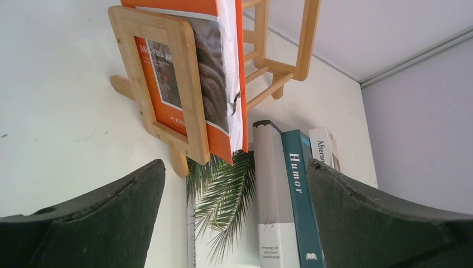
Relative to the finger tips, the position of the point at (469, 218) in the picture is lower.
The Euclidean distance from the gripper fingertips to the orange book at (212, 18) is 0.15 metres.
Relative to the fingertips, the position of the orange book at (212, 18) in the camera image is higher.
